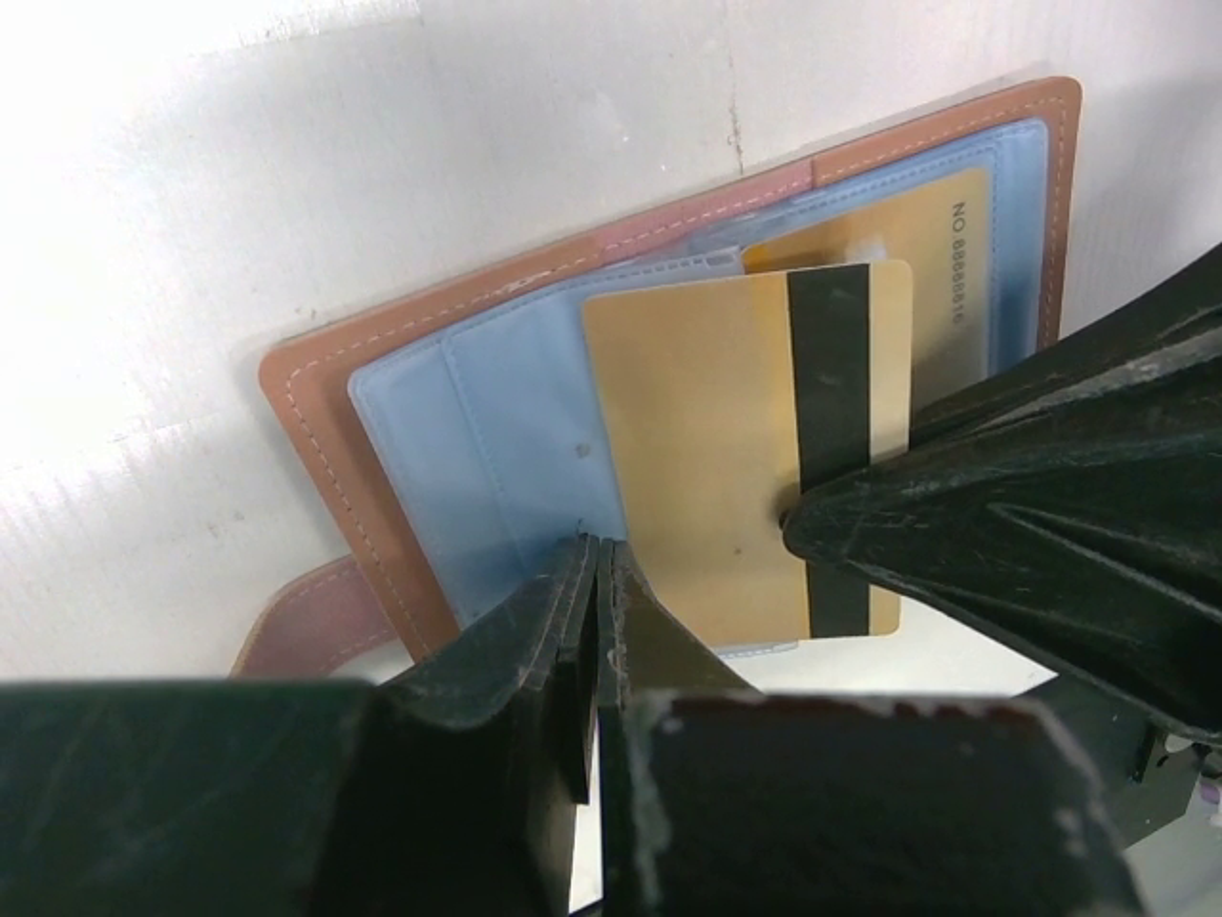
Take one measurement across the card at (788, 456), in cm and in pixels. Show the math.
True size ≈ 5.3 cm
Opposite edges: (616, 474), (905, 445)
Size in pixels = sqrt((905 - 616)^2 + (474 - 445)^2) = 290 px
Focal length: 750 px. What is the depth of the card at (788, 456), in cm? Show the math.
Distance from the camera = focal length * true size / size in pixels = 750 * 5.3 / 290 = 13.7 cm
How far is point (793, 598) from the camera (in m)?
0.155
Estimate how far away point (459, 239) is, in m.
0.119
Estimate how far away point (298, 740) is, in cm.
3.2
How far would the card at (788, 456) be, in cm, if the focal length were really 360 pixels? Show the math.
Distance from the camera = focal length * true size / size in pixels = 360 * 5.3 / 290 = 6.6 cm
